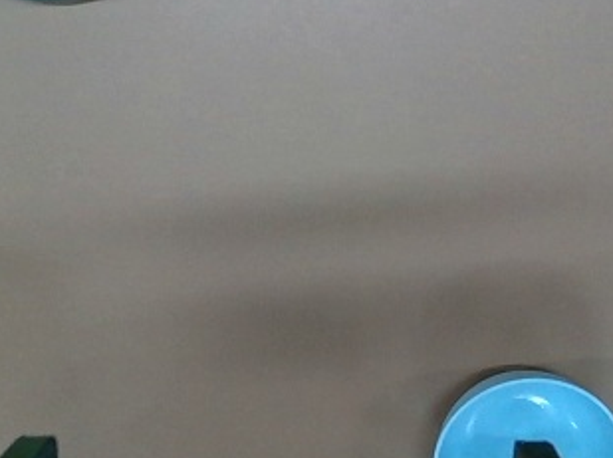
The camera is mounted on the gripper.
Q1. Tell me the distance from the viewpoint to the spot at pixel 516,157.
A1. Approximately 52.9 cm.

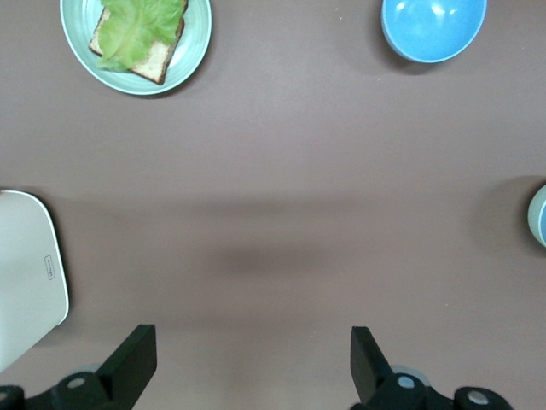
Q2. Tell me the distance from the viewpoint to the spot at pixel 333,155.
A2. Approximately 50.7 cm.

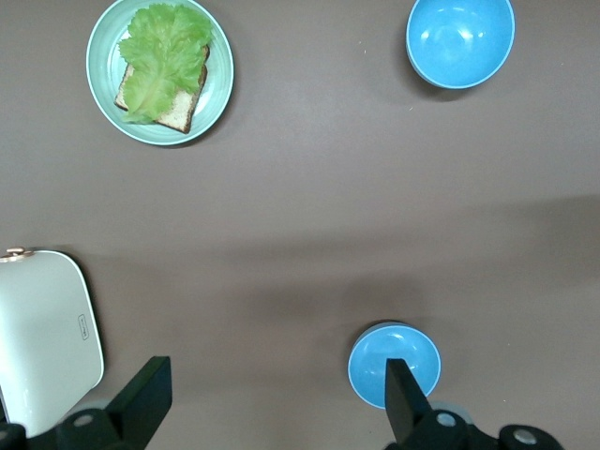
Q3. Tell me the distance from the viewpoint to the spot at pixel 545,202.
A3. Approximately 52.7 cm.

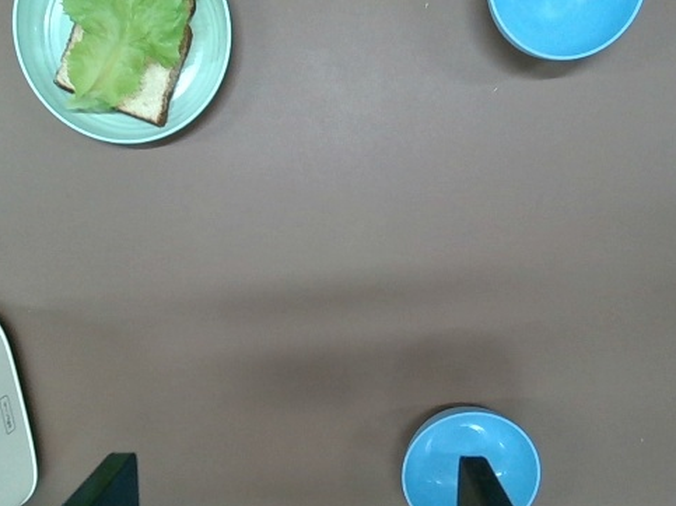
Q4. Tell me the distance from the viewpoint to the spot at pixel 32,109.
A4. Approximately 52.0 cm.

